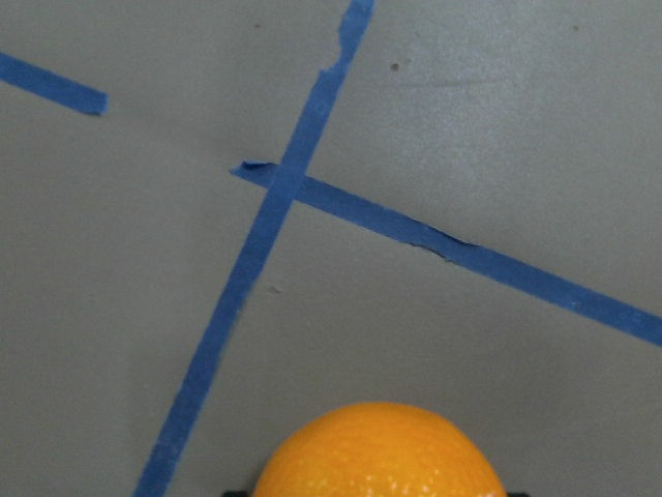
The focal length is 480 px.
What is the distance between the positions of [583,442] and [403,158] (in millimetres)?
117

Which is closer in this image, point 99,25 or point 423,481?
point 423,481

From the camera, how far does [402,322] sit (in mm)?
167

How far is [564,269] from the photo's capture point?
0.172 m

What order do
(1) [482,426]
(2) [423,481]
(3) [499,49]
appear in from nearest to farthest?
(2) [423,481], (1) [482,426], (3) [499,49]

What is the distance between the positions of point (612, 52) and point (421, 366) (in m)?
0.142

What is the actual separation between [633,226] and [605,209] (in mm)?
12

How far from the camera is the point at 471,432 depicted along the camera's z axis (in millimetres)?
163

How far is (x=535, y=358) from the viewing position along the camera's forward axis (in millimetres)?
167

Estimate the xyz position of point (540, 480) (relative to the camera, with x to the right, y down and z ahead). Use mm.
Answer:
(70, 79, 162)

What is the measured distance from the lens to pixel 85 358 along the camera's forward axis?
162 mm

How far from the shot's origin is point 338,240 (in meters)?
0.171

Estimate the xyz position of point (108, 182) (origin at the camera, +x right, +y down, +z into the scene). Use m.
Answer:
(-0.080, -0.023, 0.171)

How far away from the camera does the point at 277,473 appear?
125 mm

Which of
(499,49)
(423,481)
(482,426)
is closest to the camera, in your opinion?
(423,481)

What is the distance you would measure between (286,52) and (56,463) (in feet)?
0.537

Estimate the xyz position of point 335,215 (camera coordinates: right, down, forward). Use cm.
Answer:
(0.1, -1.1, 17.2)

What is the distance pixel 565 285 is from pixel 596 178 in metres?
0.042

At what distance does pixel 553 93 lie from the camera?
182mm

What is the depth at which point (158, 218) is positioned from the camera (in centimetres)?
17.0

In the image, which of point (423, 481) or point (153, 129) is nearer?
point (423, 481)
